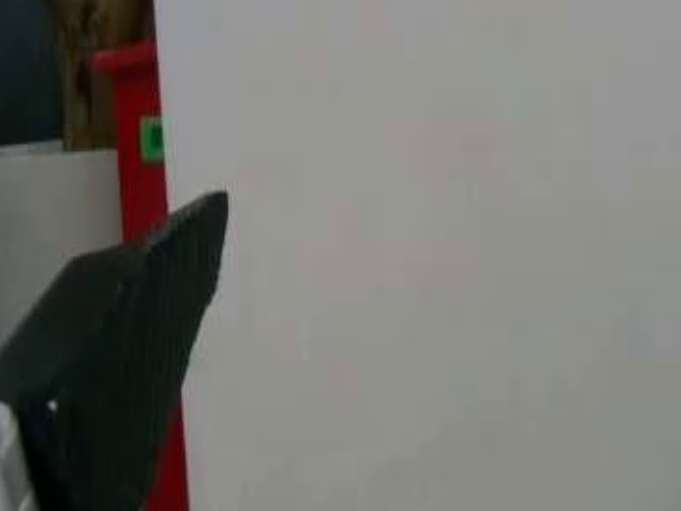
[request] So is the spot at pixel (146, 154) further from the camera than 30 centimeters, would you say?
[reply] Yes.
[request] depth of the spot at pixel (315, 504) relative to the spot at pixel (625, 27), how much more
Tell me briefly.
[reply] Approximately 12.7 centimeters.
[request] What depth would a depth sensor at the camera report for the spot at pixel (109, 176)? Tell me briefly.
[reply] It's 82.6 centimeters away.
